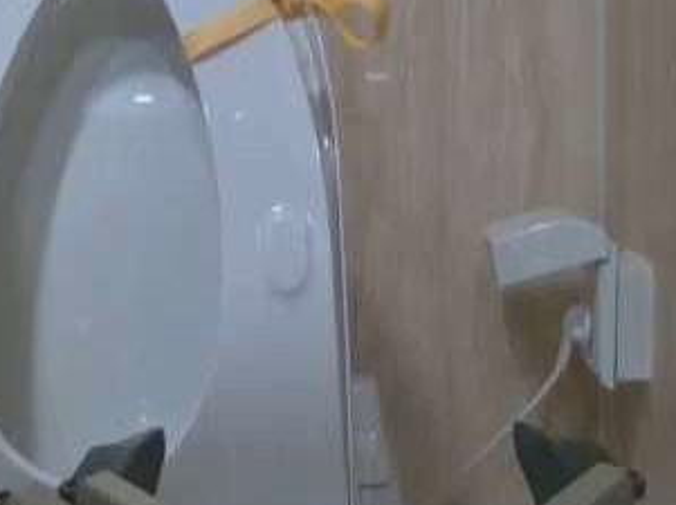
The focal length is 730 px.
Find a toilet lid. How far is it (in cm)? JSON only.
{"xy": [95, 236], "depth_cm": 56.4}
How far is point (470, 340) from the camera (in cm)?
80.9
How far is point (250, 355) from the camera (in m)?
0.46
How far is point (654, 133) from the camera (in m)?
0.67
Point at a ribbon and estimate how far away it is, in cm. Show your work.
Position in the image: (331, 1)
Opposite edges: (218, 15), (386, 2)
Size in pixels = √((386 − 218)² + (15 − 2)²) = 169 px
Actual size ≈ 11.6 cm
Depth = focal length × actual size / size in pixels = 730 × 11.6 / 169 = 50.1 cm
